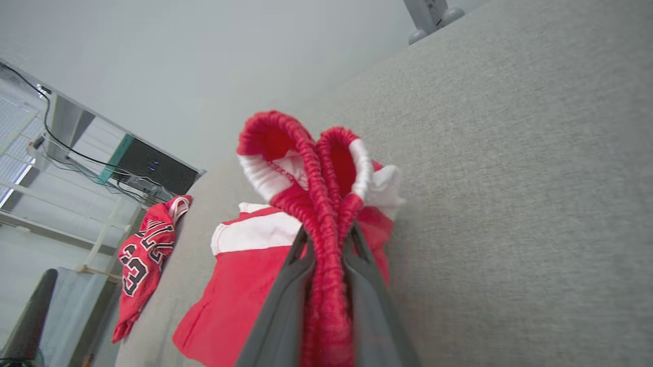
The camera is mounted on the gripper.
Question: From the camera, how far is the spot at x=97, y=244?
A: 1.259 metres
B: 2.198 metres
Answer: B

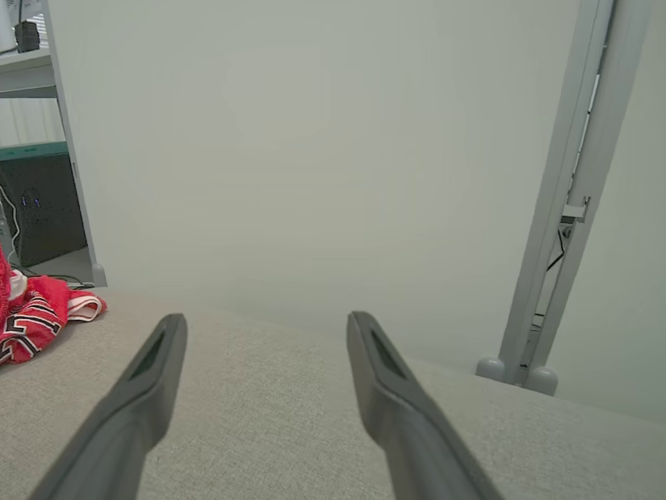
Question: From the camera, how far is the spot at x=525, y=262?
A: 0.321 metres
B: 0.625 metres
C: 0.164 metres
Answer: B

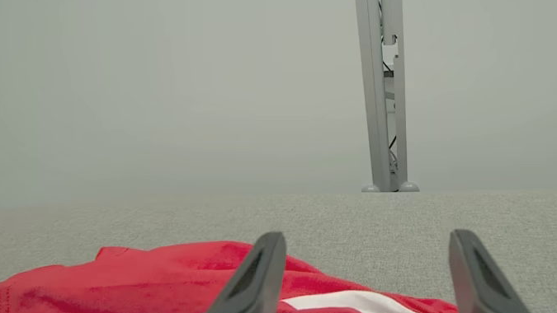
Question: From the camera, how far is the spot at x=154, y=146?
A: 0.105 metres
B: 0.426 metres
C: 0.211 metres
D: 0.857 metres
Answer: D

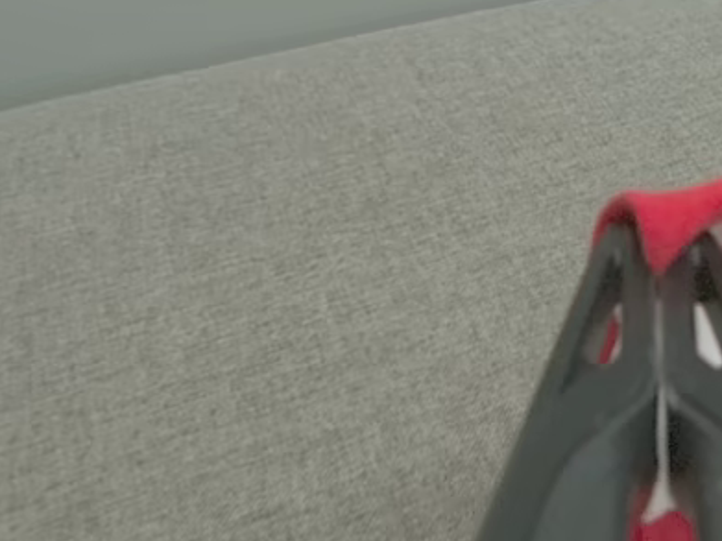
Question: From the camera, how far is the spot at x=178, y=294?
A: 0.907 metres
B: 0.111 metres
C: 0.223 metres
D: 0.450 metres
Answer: C

